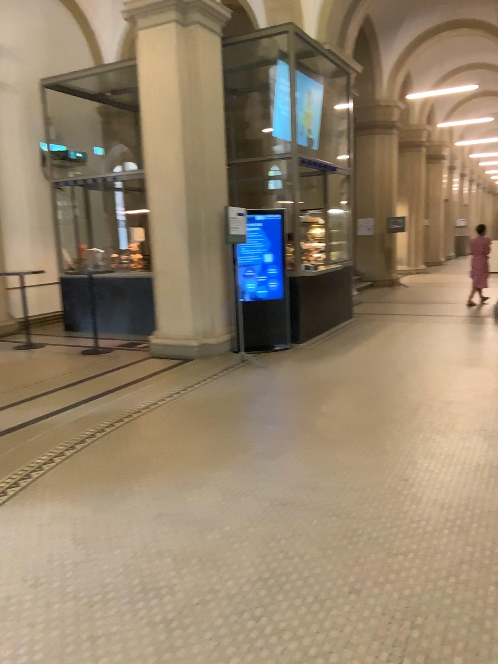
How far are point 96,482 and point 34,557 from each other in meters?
0.80

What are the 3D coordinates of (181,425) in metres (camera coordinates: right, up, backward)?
(-0.55, -0.76, -4.41)

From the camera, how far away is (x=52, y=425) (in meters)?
4.46

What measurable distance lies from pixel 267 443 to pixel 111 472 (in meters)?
1.10

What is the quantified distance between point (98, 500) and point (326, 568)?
55.6 inches

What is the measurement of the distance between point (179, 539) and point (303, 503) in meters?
0.74

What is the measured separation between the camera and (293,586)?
2354 mm

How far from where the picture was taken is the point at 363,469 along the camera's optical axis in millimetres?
3484

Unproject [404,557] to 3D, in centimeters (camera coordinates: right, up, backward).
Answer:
(71, -104, -253)

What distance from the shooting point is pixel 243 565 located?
251 centimetres

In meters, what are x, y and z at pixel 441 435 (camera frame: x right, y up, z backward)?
(1.37, -0.76, -3.95)

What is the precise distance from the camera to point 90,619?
219cm

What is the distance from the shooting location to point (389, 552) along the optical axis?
2.57m

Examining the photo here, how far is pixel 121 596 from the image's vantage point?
7.64 feet

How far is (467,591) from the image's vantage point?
2.28m

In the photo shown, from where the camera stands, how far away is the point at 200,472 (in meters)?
3.53
